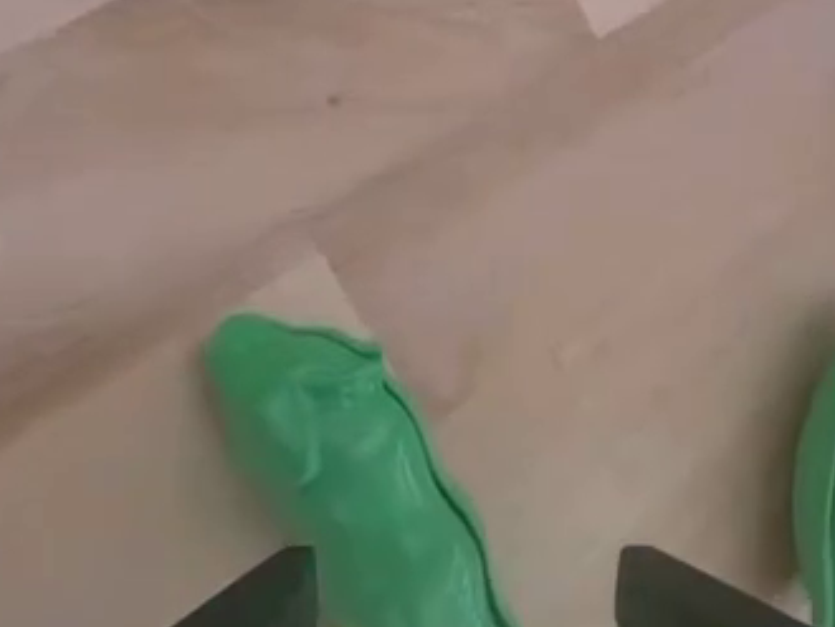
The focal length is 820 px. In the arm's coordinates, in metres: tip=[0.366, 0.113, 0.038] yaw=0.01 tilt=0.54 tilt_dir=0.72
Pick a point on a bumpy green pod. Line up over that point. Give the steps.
Bumpy green pod: at (368, 560)
Going straight down, the gripper lands at: (391, 543)
Gap right in the picture ≈ -0.003 m
Gap up in the picture ≈ -0.003 m
Picture right, in the arm's axes = (cos(yaw), sin(yaw)) = (cos(0.01), sin(0.01)) = (1.000, 0.010)
Picture up, in the arm's axes = (-sin(yaw), cos(yaw)) = (-0.010, 1.000)
Move = gap right * picture right + gap up * picture up = -0.003 * (1.000, 0.010) + (-0.003) * (-0.010, 1.000) = (-0.003, -0.003) m
New position = tip + move = (0.366, 0.113) + (-0.003, -0.003) = (0.363, 0.110) m
Distance to move = sqrt((-0.003)^2 + (-0.003)^2) = 0.004 m
Lined up before moving (within 0.02 m)? 0.004 < 0.02, so yes
